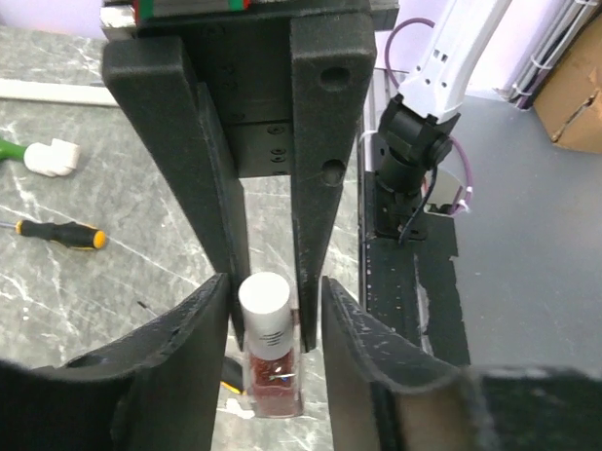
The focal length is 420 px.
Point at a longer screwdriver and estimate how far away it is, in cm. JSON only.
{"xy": [77, 236], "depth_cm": 47.8}
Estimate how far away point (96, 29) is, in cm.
74.4
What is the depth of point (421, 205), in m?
0.551
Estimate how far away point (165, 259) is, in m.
0.504
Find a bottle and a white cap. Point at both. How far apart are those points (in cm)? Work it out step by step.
Bottle: at (272, 350), depth: about 14.1 cm
White cap: at (264, 294), depth: about 13.1 cm
Difference across the image: about 2.0 cm
Depth difference = 14.1 - 13.1 = 1.0 cm
Total distance = sqrt(difference across the image^2 + depth difference^2) = sqrt(2.0^2 + 1.0^2) = 2.2 cm
